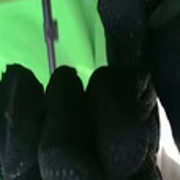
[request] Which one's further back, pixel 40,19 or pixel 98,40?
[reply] pixel 98,40
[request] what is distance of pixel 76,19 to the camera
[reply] 1.33 meters
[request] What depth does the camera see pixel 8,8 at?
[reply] 1.12 meters
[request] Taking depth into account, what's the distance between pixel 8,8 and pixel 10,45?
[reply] 0.13 meters
